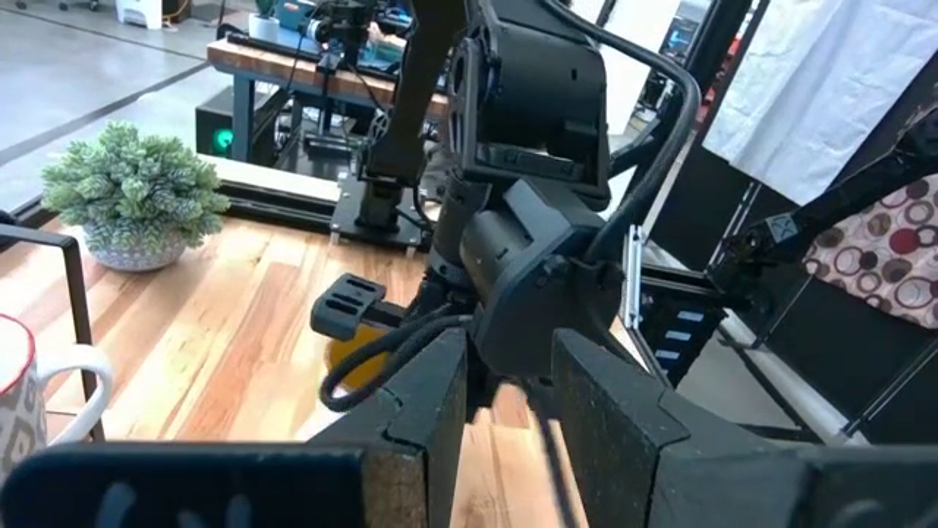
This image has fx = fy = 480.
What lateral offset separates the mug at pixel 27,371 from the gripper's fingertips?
Best guess: 21.1 cm left.
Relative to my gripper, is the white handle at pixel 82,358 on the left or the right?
Hmm, left.
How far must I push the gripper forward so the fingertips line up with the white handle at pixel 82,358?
Estimated 10.8 cm.
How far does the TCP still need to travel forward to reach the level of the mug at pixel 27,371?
Roughly 8.6 cm.
